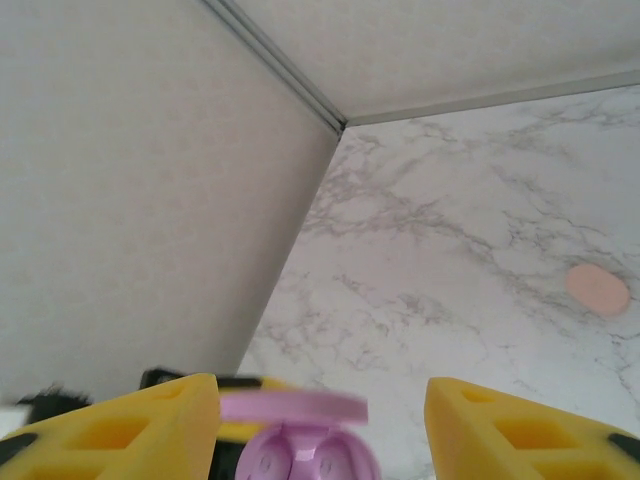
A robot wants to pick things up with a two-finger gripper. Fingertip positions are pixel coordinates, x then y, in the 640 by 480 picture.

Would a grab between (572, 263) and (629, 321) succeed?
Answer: Yes

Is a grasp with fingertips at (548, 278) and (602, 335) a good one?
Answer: No

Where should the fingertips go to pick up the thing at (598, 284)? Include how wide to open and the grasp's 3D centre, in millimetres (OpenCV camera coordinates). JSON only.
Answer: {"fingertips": [[572, 310], [621, 270]], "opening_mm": 62, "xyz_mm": [290, 50, 410]}

